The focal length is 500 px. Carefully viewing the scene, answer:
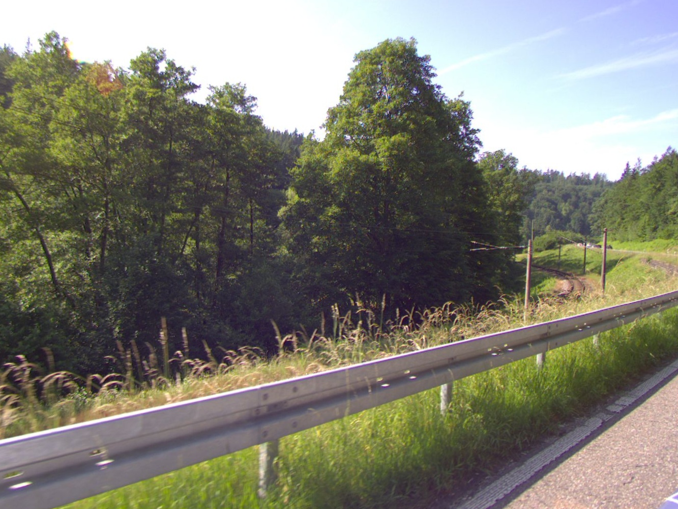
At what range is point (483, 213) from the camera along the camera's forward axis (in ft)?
190

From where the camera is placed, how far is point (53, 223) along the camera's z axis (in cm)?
2774

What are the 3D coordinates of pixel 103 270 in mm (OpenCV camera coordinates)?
(-13670, 893, 27989)

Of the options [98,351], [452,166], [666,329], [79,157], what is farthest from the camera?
[452,166]

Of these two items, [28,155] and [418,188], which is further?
[418,188]

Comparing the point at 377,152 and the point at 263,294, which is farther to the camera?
the point at 377,152

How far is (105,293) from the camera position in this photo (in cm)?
2567

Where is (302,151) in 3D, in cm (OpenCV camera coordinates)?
(-343, -930, 4717)

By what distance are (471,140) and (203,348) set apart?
46836 mm

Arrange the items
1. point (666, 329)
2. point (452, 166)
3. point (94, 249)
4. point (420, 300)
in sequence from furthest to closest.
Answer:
1. point (420, 300)
2. point (452, 166)
3. point (94, 249)
4. point (666, 329)

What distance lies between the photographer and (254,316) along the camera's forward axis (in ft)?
105

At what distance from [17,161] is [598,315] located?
1336 inches

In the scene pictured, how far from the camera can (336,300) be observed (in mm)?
40833

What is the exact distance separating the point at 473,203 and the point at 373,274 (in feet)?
65.8

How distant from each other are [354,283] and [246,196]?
14356 mm

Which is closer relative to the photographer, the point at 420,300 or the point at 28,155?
the point at 28,155

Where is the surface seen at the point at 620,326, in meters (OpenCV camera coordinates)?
(3.98, 0.98, 7.75)

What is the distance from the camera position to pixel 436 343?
32.3 metres

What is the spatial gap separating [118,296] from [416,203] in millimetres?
23211

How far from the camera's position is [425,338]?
116 feet

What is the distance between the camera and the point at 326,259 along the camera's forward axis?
150 feet

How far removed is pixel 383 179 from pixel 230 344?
21796 mm

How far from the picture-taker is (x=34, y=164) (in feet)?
92.4
